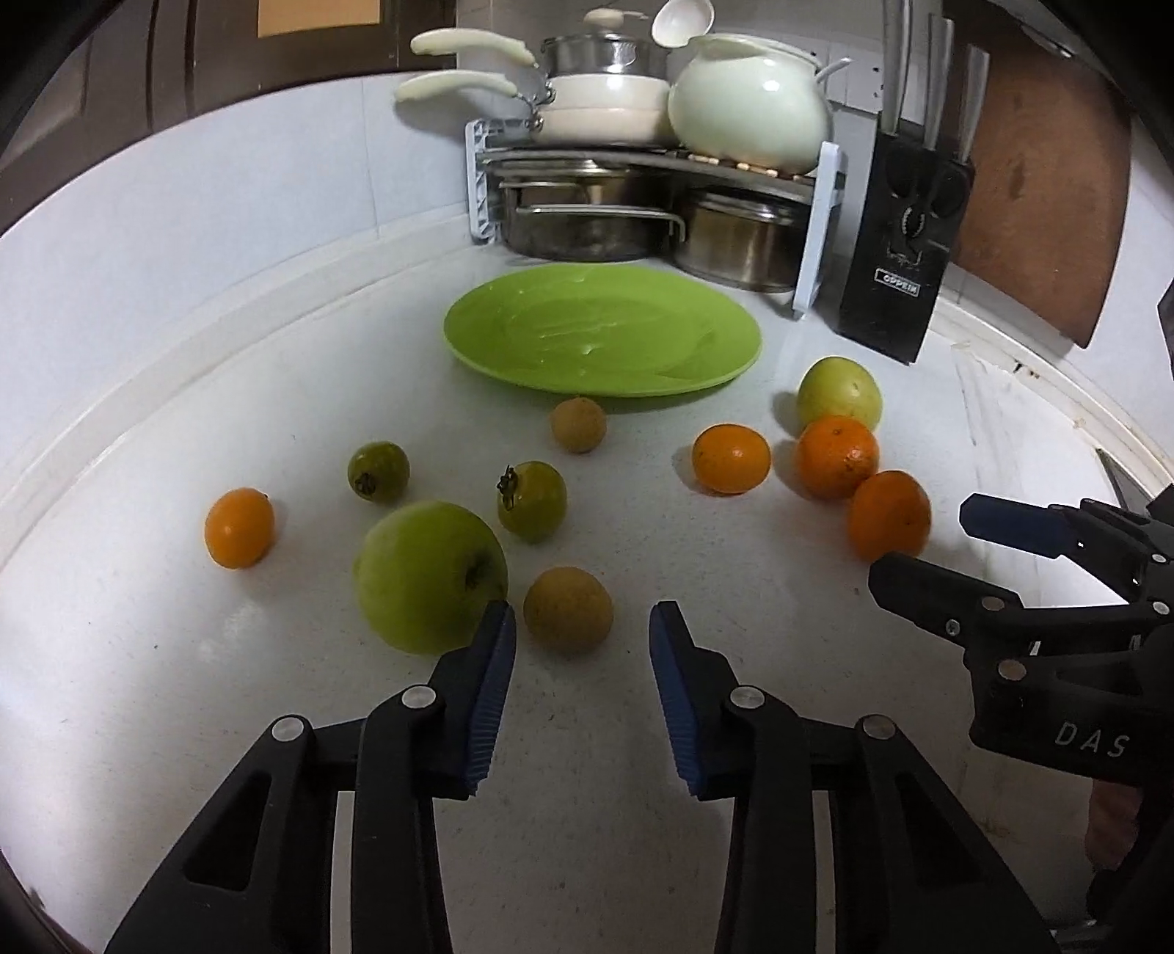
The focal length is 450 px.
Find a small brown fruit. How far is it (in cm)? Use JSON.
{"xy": [577, 422], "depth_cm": 20.4}
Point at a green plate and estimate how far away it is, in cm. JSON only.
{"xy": [564, 329], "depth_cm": 30.5}
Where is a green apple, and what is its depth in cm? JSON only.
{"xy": [430, 568], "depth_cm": 11.9}
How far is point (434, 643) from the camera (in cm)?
12.1
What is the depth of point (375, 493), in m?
0.180
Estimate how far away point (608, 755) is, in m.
0.122
